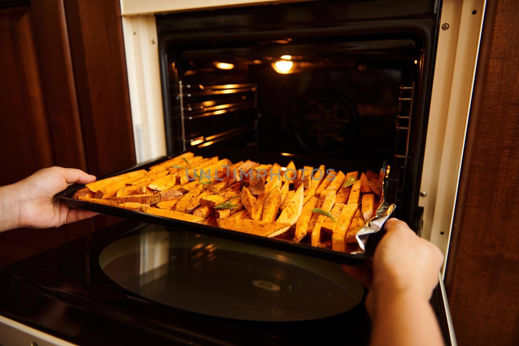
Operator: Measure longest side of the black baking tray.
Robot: 41.9 centimetres
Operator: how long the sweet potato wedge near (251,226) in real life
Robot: 8.5 centimetres
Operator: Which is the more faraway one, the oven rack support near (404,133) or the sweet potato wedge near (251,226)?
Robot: the oven rack support
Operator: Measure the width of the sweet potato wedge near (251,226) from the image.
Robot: 1.6 centimetres
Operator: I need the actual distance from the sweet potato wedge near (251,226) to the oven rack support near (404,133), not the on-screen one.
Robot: 35.6 centimetres
